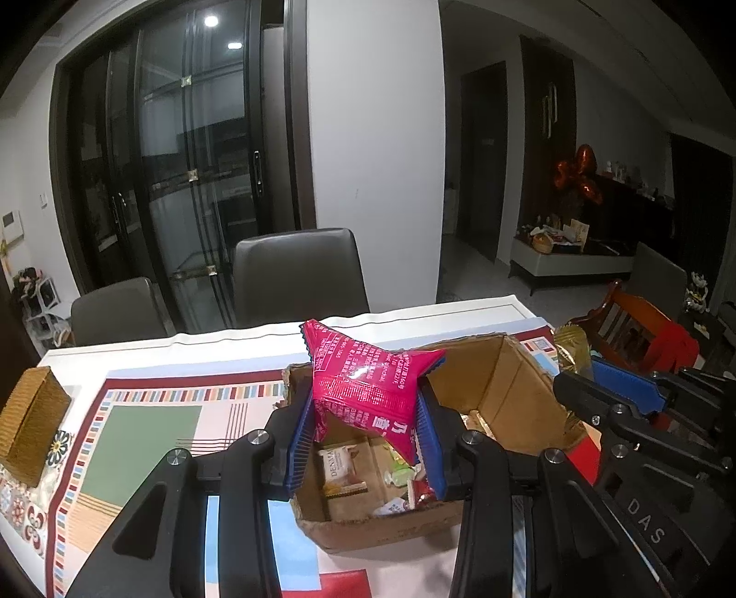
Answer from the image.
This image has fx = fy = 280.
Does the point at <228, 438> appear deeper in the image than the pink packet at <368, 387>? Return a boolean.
true
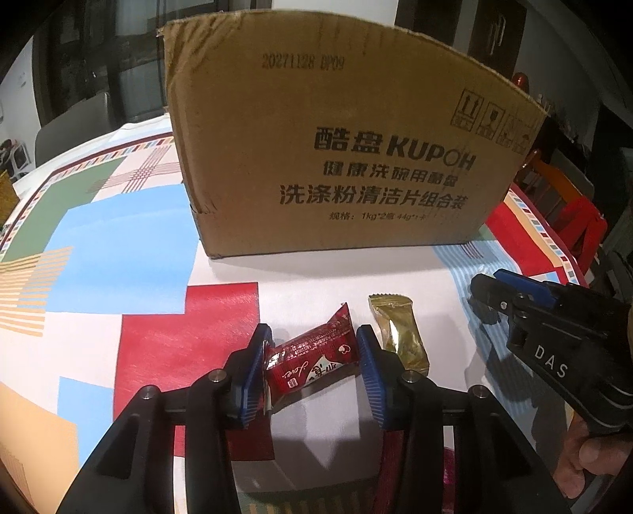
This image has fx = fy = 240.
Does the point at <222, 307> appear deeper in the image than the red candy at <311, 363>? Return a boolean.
true
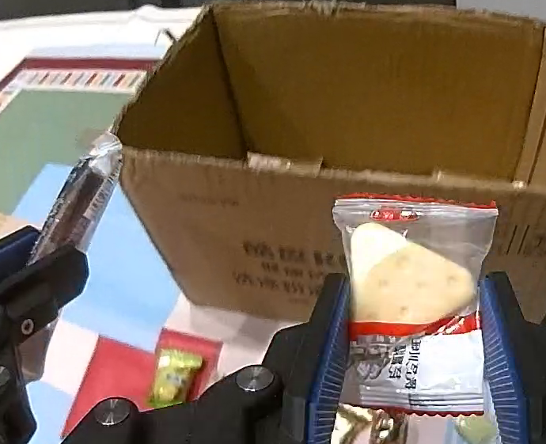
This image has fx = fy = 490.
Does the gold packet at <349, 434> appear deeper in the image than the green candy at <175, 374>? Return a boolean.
false
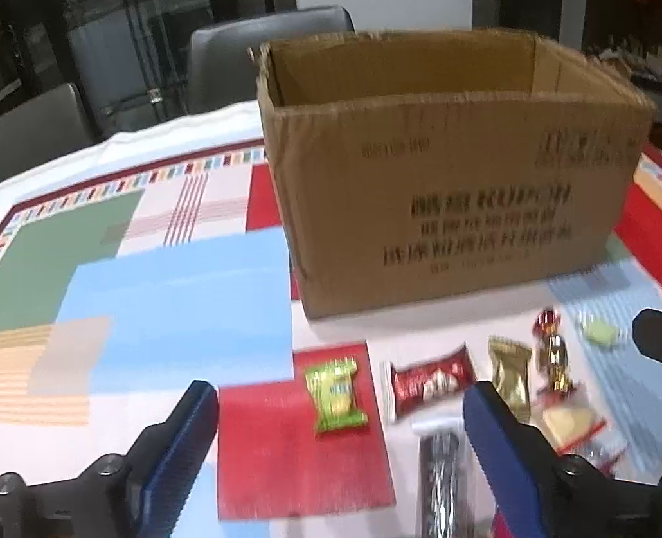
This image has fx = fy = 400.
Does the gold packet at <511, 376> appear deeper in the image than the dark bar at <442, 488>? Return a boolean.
true
